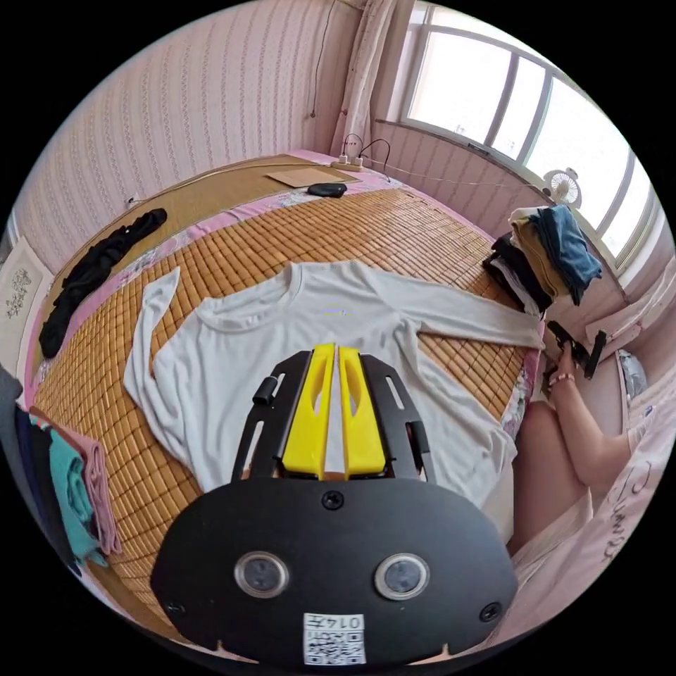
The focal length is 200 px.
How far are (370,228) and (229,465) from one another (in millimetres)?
623

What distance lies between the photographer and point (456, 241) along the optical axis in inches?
22.15

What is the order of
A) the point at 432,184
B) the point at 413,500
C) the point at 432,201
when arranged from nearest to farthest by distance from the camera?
the point at 413,500
the point at 432,201
the point at 432,184

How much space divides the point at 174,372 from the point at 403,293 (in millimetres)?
438

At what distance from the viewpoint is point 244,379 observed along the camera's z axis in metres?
0.272

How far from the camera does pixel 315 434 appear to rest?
0.070 meters

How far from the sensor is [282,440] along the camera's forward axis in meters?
0.066

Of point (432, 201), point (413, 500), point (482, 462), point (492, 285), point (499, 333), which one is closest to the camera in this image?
point (413, 500)

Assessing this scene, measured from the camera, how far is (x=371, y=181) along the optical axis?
78.4 cm

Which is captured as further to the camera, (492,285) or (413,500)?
(492,285)

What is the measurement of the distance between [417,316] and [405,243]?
25.9cm

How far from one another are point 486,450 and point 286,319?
40.4 centimetres

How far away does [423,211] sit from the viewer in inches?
25.82

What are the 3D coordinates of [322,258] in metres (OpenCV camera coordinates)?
(-0.042, -0.194, 0.417)

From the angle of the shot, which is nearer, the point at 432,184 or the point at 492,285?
the point at 492,285

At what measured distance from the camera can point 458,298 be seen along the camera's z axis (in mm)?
408

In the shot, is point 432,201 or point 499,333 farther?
point 432,201

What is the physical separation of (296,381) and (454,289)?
18.33 inches

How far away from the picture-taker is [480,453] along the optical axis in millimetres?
244

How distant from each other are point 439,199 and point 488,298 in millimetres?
1200

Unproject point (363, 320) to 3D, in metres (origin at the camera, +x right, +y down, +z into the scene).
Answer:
(0.039, -0.042, 0.336)

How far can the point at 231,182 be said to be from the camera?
67.1 cm

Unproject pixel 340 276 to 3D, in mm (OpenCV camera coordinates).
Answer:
(-1, -137, 382)
